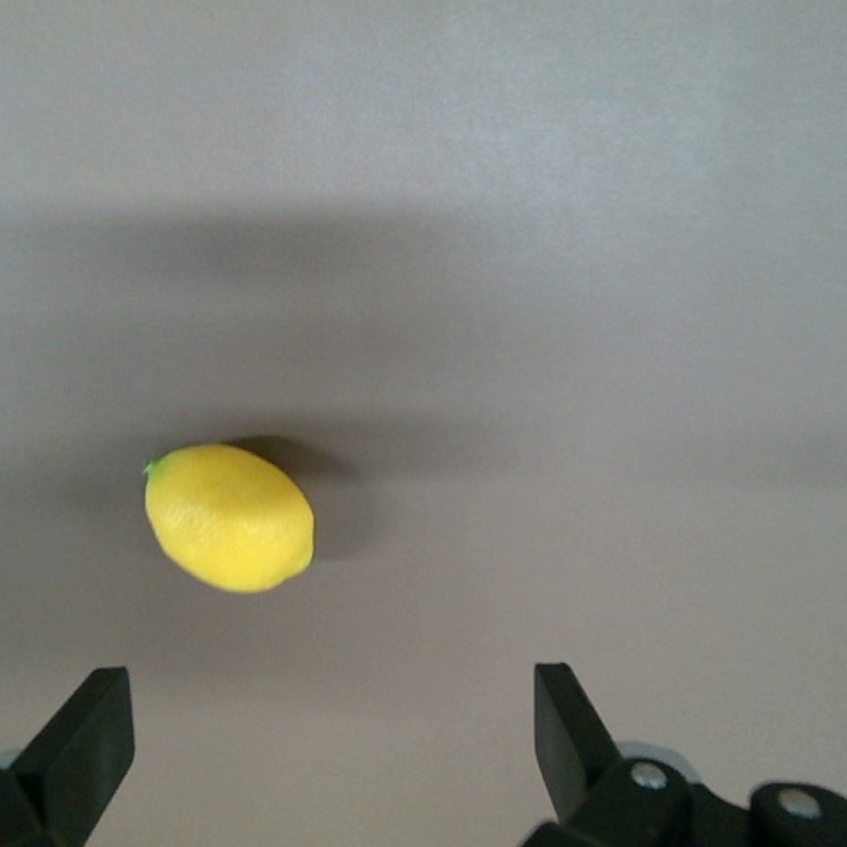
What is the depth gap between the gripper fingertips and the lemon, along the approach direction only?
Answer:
0.15 m.
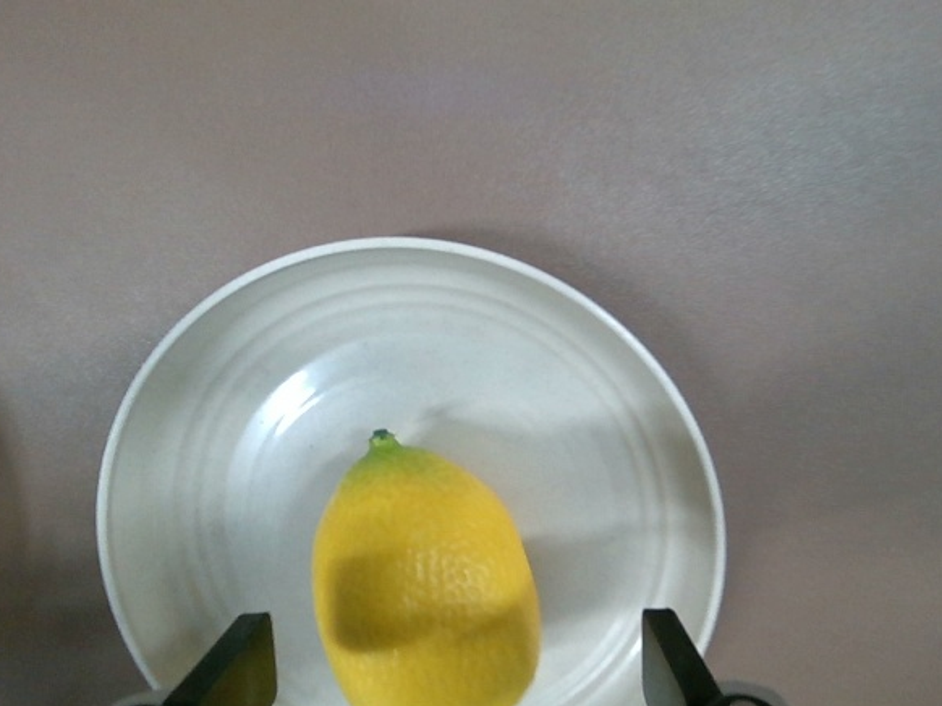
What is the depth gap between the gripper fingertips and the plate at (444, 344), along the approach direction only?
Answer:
0.04 m.
